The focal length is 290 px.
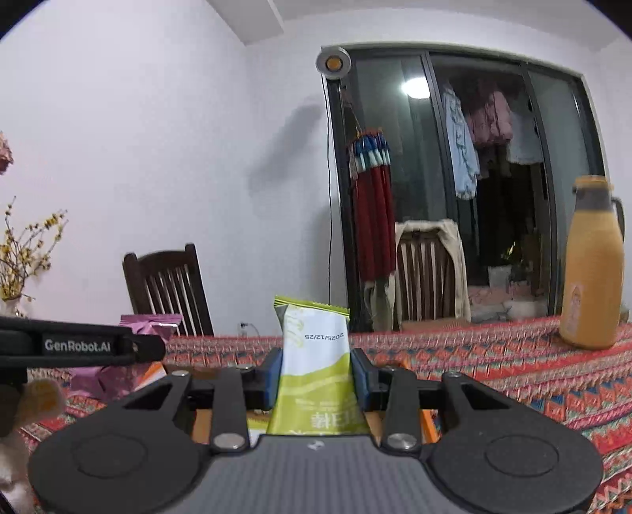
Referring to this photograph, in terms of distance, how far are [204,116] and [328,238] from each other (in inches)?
41.80

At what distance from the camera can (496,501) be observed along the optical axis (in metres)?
0.03

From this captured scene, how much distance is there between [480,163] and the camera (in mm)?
2558

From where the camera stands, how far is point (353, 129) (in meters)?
1.78

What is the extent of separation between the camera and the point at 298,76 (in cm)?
167.5

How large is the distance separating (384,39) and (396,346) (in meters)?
2.19

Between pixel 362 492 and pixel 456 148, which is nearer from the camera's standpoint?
pixel 362 492

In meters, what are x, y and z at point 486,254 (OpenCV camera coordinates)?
(2.046, -0.373, 3.134)

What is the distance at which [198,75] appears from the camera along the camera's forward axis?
115.2 cm

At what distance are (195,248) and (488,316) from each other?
8.338 ft

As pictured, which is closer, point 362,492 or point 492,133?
point 362,492

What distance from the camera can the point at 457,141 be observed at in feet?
6.61

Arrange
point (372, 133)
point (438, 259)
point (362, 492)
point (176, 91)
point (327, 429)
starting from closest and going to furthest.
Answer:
point (362, 492) < point (327, 429) < point (176, 91) < point (372, 133) < point (438, 259)

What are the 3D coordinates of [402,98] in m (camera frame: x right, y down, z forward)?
(0.611, -1.334, 1.728)

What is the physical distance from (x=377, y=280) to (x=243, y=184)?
1.04 meters

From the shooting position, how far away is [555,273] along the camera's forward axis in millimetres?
1730

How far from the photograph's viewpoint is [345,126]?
65.35 inches

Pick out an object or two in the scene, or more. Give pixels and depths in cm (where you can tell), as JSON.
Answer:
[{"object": "orange thermos", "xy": [591, 269]}, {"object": "pink packet", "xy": [150, 322], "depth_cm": 19.0}]
